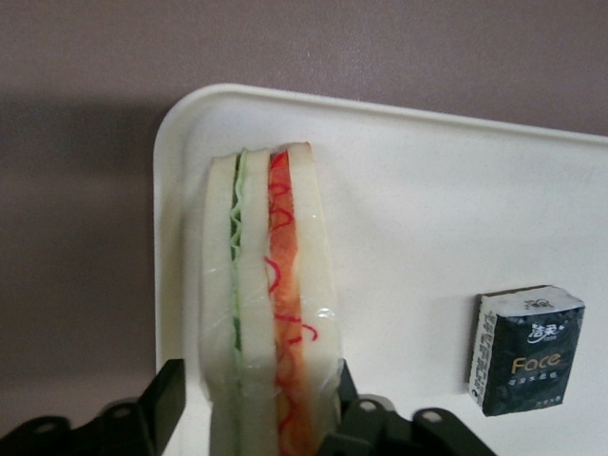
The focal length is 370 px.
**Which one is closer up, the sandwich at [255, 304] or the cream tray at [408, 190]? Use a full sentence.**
When the sandwich at [255, 304] and the cream tray at [408, 190] are compared by distance to the camera, the closer is the sandwich.

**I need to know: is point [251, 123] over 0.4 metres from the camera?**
No

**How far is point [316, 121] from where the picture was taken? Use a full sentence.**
Point [316, 121] lies at roughly 0.180 metres from the camera.

